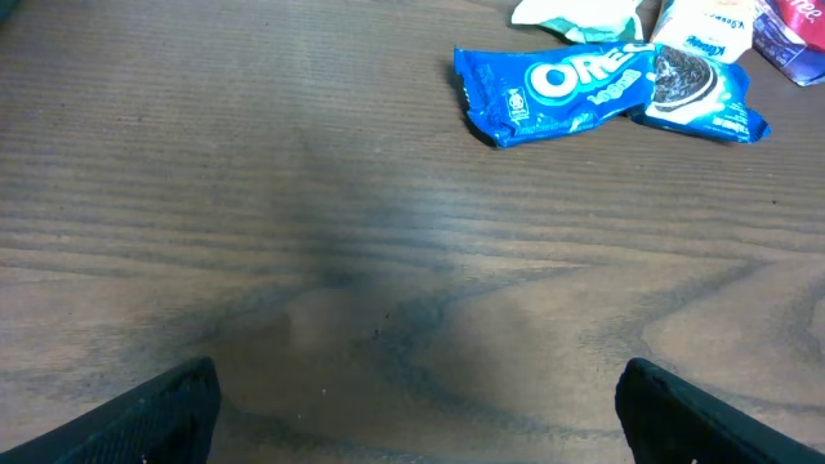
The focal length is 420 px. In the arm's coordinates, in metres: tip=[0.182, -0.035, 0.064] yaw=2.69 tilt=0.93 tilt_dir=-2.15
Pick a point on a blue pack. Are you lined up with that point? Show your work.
Blue pack: at (548, 94)
Where the gripper would land if it went straight down: (378, 406)
Error right in the picture ≈ 0.078 m
Error up in the picture ≈ 0.149 m
Picture right, in the arm's axes = (cos(yaw), sin(yaw)) = (cos(2.69), sin(2.69)) = (-0.900, 0.436)
Picture up, in the arm's axes = (-sin(yaw), cos(yaw)) = (-0.436, -0.900)
Move = error right * picture right + error up * picture up = 0.078 * (-0.900, 0.436) + 0.149 * (-0.436, -0.900) = (-0.135, -0.100) m
Target = tip + move = (0.182, -0.035) + (-0.135, -0.100) = (0.047, -0.135) m
Distance to move = sqrt((-0.135)^2 + (-0.100)^2) = 0.168 m
Lined up (within 0.02 m)? 0.168 >= 0.02, so no
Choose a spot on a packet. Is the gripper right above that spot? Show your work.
Packet: at (594, 21)
Where the gripper would land if it went straight down: (378, 406)
Error right in the picture ≈ 0.118 m
Error up in the picture ≈ 0.217 m
Picture right, in the arm's axes = (cos(yaw), sin(yaw)) = (cos(2.69), sin(2.69)) = (-0.900, 0.436)
Picture up, in the arm's axes = (-sin(yaw), cos(yaw)) = (-0.436, -0.900)
Move = error right * picture right + error up * picture up = 0.118 * (-0.900, 0.436) + 0.217 * (-0.436, -0.900) = (-0.201, -0.144) m
Target = tip + move = (0.182, -0.035) + (-0.201, -0.144) = (-0.019, -0.179) m
Distance to move = sqrt((-0.201)^2 + (-0.144)^2) = 0.247 m
Lined up (within 0.02 m)? 0.247 >= 0.02, so no
